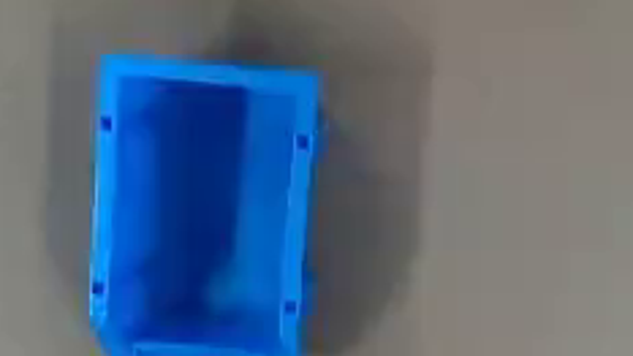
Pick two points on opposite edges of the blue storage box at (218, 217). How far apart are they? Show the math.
Actual size ≈ 11.0 cm
Edge pixels: (97, 209), (306, 224)
Size in the image = sqrt((306 - 97)^2 + (224 - 209)^2) = 210 px
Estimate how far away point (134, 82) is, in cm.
55.8
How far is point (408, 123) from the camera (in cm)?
62.2
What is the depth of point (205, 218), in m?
0.628
